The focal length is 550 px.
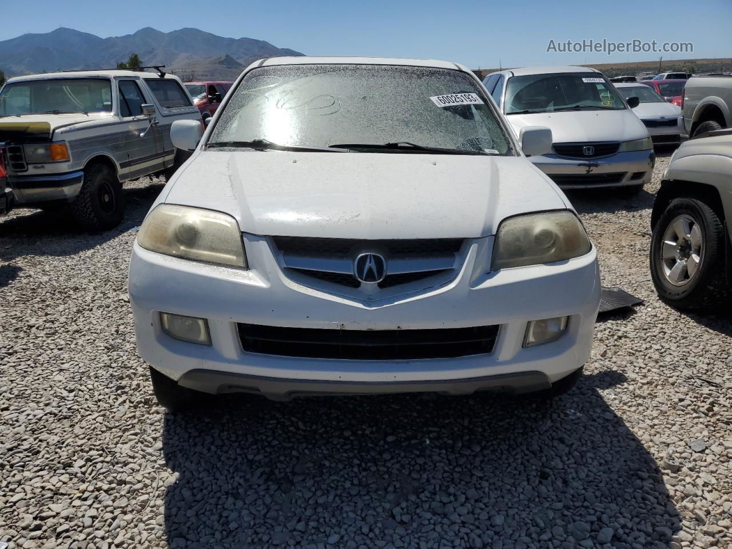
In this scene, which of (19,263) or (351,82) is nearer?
(351,82)

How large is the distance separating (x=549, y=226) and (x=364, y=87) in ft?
5.00

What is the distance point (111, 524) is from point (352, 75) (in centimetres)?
259

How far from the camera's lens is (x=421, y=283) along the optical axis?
2.00 m

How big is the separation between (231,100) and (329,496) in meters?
2.28

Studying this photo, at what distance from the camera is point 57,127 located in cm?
583

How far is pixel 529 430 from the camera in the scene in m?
2.52

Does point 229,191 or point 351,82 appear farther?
point 351,82

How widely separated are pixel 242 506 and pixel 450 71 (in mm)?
2763

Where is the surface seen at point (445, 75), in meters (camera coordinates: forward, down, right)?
(3.41, -1.23, 0.49)

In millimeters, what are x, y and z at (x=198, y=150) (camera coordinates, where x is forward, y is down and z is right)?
(2941, -662, -894)

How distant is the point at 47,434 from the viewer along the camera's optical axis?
8.19ft

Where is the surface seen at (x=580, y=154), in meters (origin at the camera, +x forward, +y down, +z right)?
(6.91, -1.51, 2.70)

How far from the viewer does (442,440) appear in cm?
244

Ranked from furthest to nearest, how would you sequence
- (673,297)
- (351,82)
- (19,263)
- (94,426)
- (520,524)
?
(19,263)
(673,297)
(351,82)
(94,426)
(520,524)

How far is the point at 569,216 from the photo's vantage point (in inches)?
89.5

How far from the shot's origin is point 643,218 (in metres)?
6.55

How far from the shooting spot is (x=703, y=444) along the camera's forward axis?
8.01 ft

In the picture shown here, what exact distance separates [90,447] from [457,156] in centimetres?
215

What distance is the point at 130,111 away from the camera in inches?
281

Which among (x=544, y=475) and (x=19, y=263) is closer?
(x=544, y=475)

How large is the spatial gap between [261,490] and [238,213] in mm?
1078

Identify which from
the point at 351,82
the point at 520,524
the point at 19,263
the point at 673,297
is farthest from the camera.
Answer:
the point at 19,263
